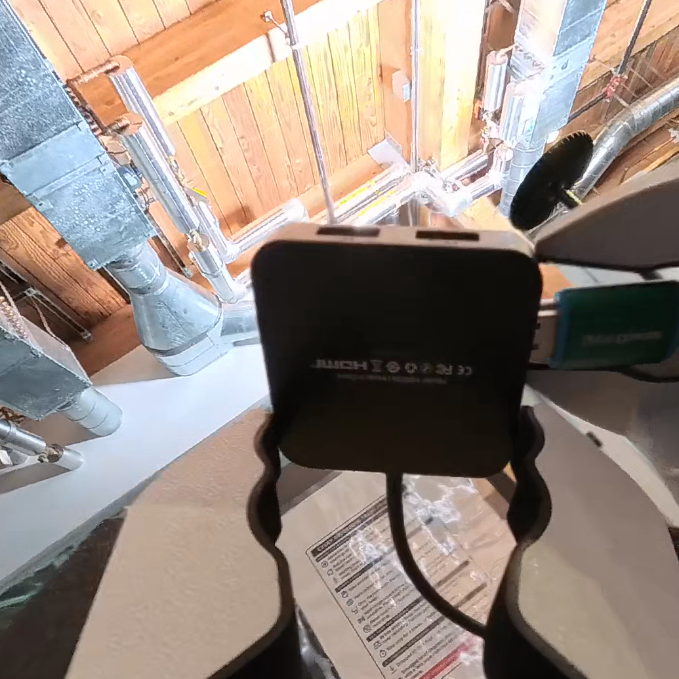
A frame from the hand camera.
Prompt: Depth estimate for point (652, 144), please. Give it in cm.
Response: Around 513.1 cm

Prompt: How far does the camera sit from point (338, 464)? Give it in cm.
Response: Around 13.0 cm

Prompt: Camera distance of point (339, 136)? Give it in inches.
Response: Around 142.6 in

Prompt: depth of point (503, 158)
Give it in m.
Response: Around 3.199 m

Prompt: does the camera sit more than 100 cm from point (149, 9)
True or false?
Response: True

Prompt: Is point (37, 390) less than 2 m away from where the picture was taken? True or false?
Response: False

